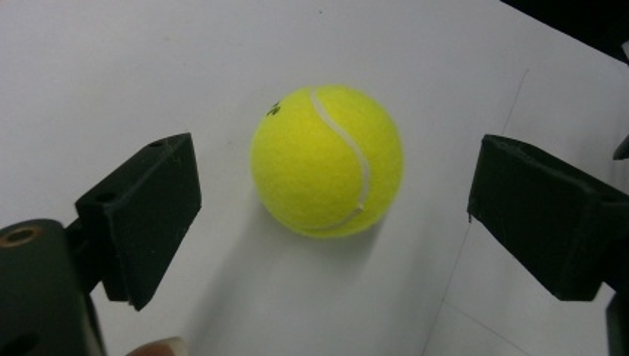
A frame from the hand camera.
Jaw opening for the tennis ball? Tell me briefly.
It measures about 2.4 in.
